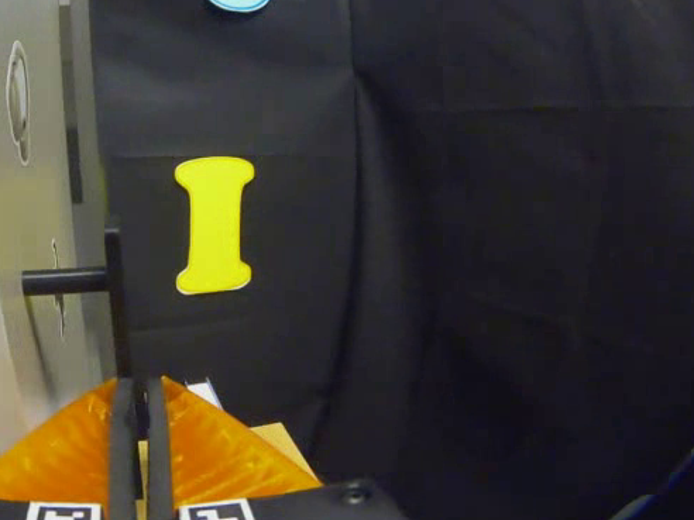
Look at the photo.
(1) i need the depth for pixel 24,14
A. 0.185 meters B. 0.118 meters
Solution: B
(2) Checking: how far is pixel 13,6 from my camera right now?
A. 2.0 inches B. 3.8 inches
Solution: B
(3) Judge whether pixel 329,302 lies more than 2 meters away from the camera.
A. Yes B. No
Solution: B
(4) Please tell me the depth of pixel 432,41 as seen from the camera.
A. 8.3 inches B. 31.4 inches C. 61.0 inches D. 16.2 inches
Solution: B
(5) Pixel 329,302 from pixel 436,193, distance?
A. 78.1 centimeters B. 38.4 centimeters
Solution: B
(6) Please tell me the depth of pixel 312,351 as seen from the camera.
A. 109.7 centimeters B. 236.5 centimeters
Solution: A
